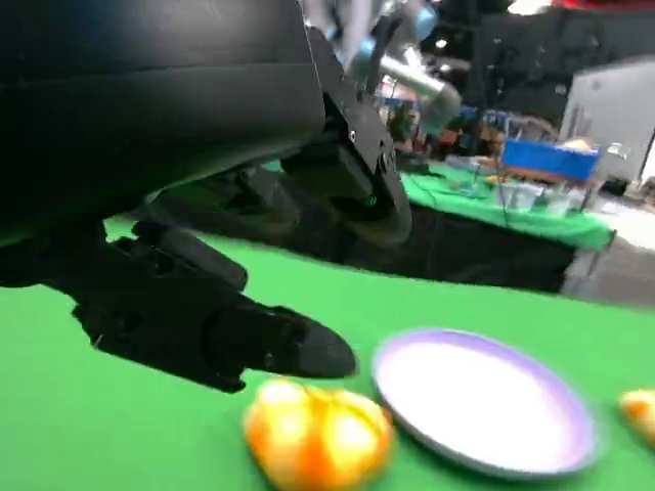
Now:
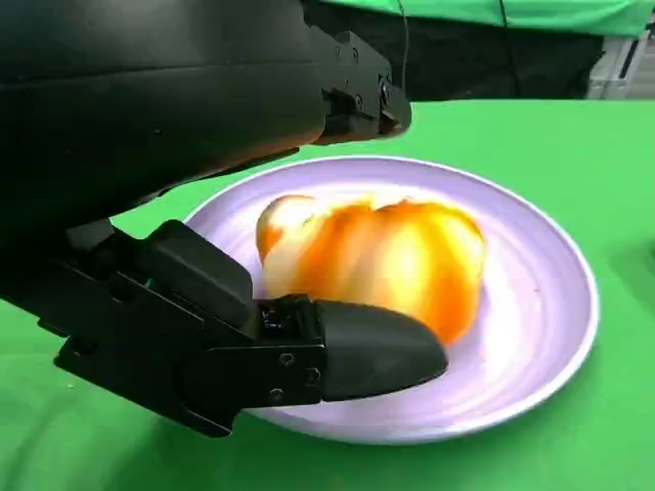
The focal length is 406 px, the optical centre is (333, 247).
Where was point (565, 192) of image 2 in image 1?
[564, 372]
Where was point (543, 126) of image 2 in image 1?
[544, 319]
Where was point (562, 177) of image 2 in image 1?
[561, 361]
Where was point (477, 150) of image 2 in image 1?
[505, 333]
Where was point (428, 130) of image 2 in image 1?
[469, 311]
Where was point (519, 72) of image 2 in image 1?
[514, 260]
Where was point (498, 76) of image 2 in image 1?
[499, 261]
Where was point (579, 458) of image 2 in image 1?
out of view
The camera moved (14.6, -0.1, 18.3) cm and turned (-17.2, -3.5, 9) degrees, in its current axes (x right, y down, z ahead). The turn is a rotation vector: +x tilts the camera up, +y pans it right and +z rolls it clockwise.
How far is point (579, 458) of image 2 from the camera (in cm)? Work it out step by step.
Match in image 1: out of view, so can't triangulate
Depth ≈ 12.9 cm
